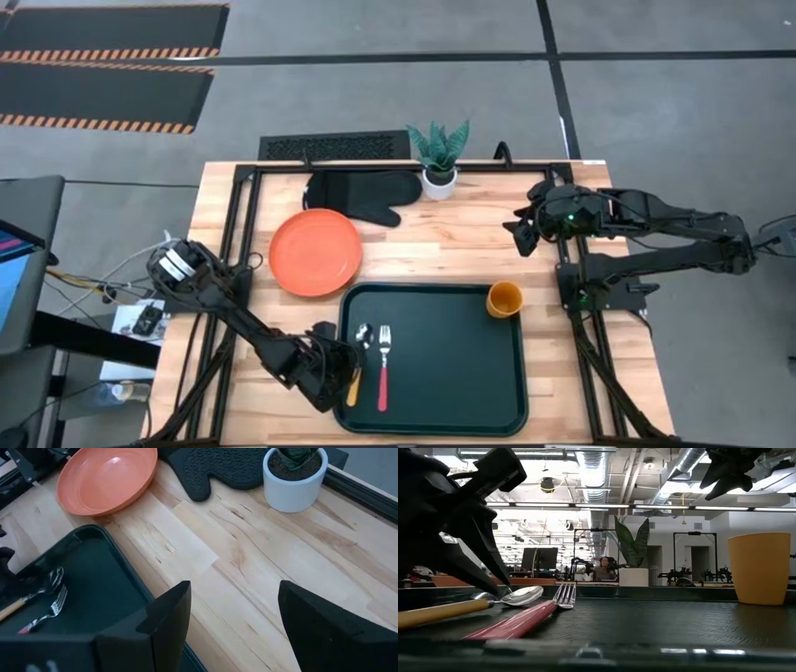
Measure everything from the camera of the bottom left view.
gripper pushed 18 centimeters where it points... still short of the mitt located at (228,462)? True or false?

True

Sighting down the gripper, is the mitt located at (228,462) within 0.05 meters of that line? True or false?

False

